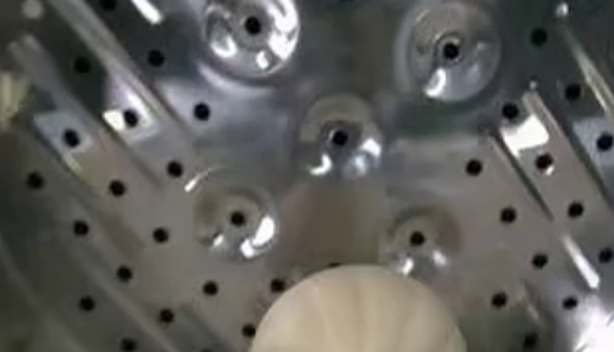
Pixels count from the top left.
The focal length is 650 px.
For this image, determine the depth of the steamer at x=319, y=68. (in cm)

23.5 centimetres

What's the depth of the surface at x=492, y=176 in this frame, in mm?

245 millimetres

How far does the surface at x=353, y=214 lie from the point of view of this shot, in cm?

24.9 centimetres

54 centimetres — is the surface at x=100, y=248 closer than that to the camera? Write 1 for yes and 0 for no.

1

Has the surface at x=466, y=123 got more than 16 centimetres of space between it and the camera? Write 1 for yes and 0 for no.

1

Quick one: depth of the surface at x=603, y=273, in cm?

25.3 centimetres

